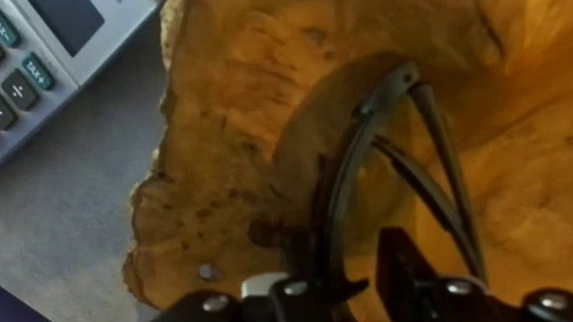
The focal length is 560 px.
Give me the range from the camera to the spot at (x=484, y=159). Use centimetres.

19.8 cm

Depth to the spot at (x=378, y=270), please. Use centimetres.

17.5 cm

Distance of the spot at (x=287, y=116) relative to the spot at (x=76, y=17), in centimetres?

9.3 cm

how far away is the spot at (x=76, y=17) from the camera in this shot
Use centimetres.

19.9 cm

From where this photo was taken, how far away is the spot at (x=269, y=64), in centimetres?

15.4 cm

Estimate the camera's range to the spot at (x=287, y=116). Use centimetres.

16.0 cm

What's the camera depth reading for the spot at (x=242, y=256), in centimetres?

17.0 cm

